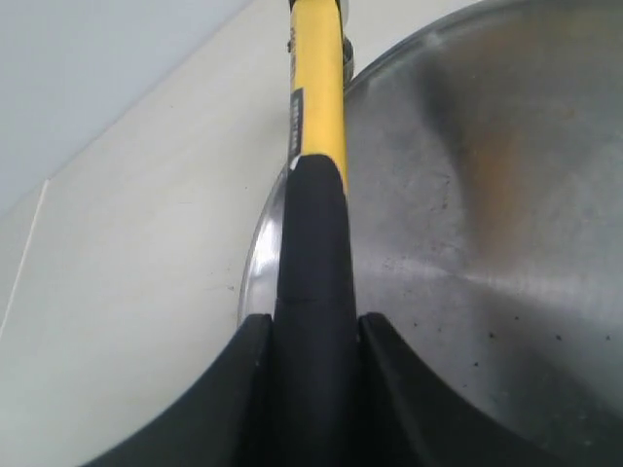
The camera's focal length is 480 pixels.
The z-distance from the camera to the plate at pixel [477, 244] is 0.171 m.
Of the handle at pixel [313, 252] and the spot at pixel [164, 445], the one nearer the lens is the spot at pixel [164, 445].
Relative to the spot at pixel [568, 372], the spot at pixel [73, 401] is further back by 0.237 m.
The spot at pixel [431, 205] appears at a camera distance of 0.189 m.
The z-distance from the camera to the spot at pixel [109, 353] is 0.358 m.
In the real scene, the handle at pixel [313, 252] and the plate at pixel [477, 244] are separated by 0.088 m, point to point.
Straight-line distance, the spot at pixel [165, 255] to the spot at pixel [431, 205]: 0.222 m.
